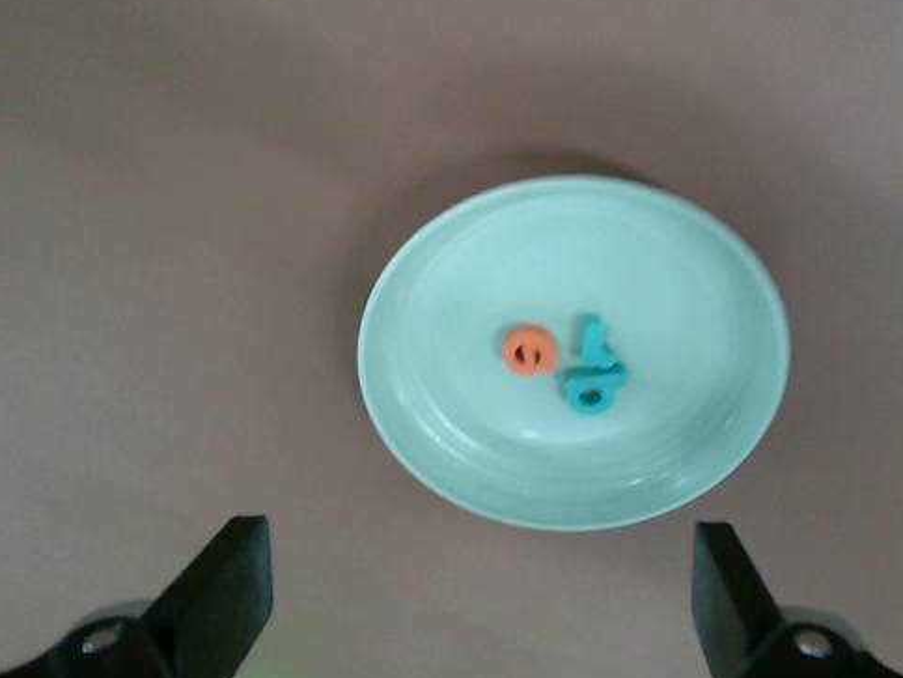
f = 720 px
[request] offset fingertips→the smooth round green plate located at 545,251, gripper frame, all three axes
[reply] About 1.7 cm right, 5.0 cm up and 17.1 cm forward.
